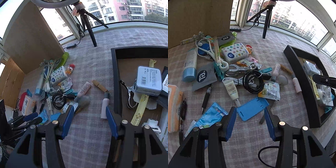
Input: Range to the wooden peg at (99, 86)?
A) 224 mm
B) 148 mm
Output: A)
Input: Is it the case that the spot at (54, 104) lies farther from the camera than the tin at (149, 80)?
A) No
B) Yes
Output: B)
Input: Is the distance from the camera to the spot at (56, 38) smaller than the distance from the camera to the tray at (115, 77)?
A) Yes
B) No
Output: B)
